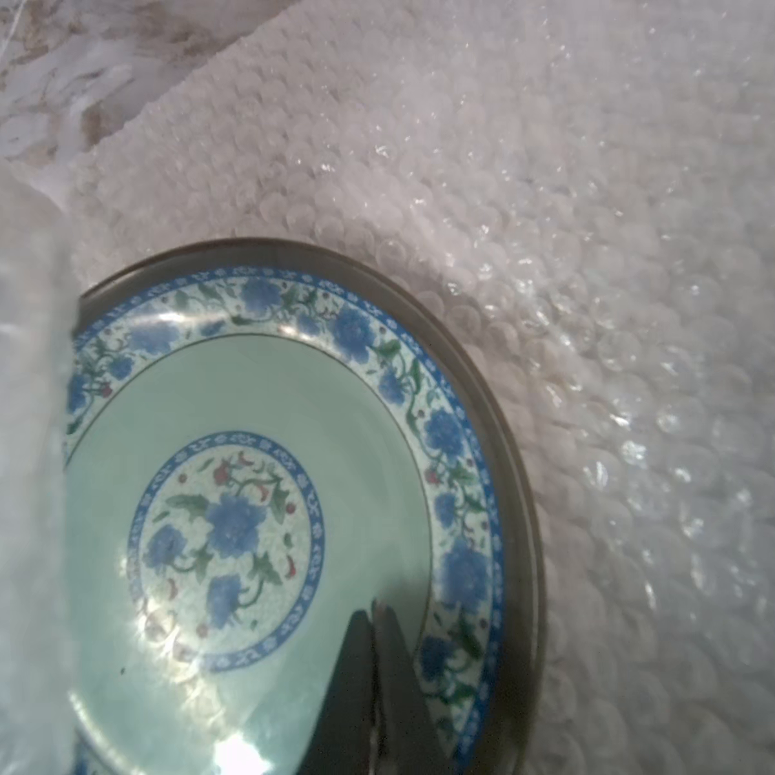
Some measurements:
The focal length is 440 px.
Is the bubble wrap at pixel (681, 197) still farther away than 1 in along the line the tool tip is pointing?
yes
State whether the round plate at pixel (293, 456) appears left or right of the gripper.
Confirmed: left.
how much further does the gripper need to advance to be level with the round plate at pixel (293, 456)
0.031 m ahead.
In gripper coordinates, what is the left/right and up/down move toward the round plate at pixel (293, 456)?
Go 0.022 m left and 0.022 m up.
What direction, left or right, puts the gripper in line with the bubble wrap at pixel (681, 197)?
Right for the bubble wrap at pixel (681, 197).
